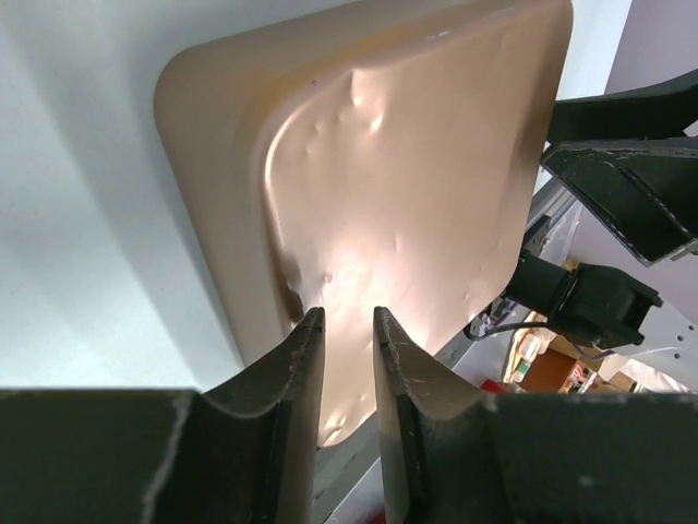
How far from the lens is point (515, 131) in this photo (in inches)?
8.32

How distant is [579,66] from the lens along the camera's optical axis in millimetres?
446

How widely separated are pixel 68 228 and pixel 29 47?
0.173 feet

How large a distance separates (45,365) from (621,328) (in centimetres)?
48.3

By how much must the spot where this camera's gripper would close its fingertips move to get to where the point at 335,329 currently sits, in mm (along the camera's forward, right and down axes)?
(25, -5, 8)

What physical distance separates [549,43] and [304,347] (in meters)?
0.184

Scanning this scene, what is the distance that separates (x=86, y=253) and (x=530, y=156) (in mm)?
220

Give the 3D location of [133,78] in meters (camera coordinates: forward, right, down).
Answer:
(0.134, -0.070, -0.059)

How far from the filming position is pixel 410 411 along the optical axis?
69 mm

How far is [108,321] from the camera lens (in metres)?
0.162

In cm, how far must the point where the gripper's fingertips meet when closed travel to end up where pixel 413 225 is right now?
5.6

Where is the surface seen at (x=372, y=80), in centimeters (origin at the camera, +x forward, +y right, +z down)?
(13.0, 0.6, -5.7)

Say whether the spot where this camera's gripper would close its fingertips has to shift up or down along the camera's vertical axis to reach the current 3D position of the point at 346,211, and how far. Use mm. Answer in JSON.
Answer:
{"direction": "up", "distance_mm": 36}

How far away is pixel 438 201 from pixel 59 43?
143mm

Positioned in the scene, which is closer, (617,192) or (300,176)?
(300,176)

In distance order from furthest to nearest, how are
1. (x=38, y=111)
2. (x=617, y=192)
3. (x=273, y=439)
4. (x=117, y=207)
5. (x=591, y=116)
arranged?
(x=591, y=116)
(x=617, y=192)
(x=117, y=207)
(x=38, y=111)
(x=273, y=439)

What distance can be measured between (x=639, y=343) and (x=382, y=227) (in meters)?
0.400

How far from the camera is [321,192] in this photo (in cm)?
13.3

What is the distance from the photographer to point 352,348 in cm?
19.1

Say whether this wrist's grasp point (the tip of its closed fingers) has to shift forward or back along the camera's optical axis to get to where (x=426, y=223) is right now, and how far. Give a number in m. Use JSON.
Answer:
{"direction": "forward", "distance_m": 0.041}

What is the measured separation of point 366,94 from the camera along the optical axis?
0.130 metres

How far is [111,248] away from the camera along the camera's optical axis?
151mm

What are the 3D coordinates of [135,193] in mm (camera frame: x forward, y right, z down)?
(150, -77, -25)

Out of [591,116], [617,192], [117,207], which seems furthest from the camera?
[591,116]

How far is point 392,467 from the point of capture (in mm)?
96

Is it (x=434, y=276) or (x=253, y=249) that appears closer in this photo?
(x=253, y=249)

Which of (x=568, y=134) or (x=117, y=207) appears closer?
(x=117, y=207)
